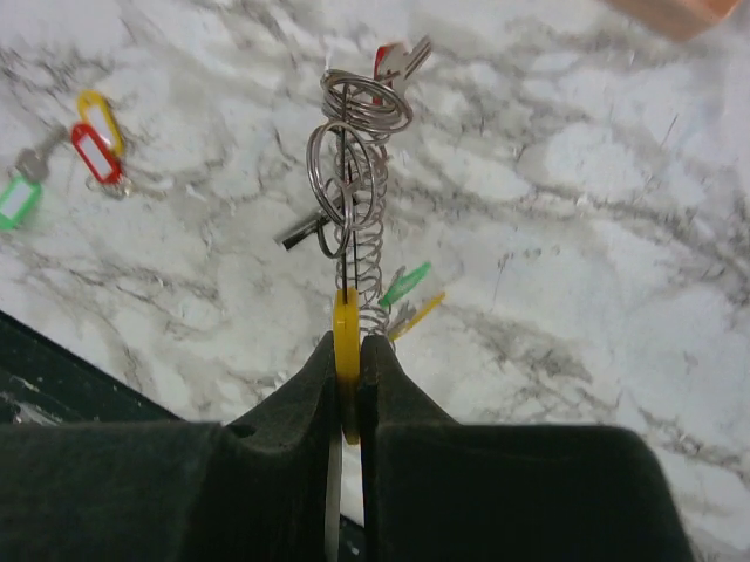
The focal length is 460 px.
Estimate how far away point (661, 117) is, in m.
0.29
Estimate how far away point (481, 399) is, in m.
0.35
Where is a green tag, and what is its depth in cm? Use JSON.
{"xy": [21, 193], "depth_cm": 35.0}
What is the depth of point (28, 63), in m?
0.33
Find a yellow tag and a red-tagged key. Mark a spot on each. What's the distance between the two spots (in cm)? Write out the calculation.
Yellow tag: at (95, 110), depth ≈ 32.7 cm
Red-tagged key: at (102, 163), depth ≈ 33.6 cm
Offset in the image plane ≈ 3.6 cm
Depth offset = 33.6 - 32.7 = 0.9 cm
Total distance = √(offset in the image plane² + depth offset²) = √(3.6² + 0.9²) = 3.7 cm
